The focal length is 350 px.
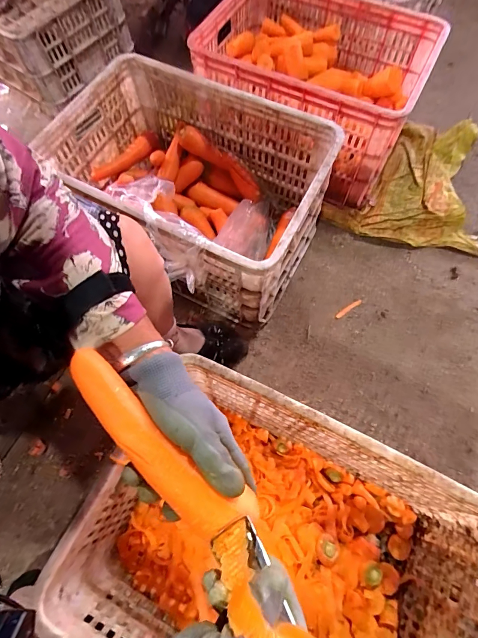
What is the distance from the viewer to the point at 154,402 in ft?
0.942

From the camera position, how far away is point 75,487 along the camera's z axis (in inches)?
27.07

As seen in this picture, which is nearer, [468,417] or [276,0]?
[468,417]

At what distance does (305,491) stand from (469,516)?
24.4cm

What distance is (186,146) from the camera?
2.653ft

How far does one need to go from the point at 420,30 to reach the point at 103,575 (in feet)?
4.122

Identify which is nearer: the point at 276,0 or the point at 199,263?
the point at 199,263

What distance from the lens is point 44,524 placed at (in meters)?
0.669

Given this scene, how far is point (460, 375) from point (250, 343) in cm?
46.1

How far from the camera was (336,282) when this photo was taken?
0.846 metres

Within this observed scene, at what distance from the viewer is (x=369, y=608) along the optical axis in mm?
563

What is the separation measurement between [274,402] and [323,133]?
0.508m

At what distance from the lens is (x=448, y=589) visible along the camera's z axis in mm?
505

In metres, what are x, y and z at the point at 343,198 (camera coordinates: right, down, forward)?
(0.271, -0.312, 0.907)

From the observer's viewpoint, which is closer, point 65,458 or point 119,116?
point 65,458

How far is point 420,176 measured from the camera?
0.913 meters

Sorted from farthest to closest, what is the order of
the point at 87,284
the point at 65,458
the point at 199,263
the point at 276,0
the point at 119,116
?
the point at 276,0
the point at 119,116
the point at 65,458
the point at 199,263
the point at 87,284

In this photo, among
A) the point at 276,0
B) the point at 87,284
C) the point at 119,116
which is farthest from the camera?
the point at 276,0

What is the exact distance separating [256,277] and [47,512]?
604 mm

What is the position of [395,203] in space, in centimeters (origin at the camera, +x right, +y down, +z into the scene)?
(40.1, -29.5, 89.8)

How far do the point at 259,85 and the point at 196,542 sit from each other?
0.882m

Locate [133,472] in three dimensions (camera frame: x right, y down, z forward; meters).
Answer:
(-0.087, 0.126, 0.288)

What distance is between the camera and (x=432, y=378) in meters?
0.760
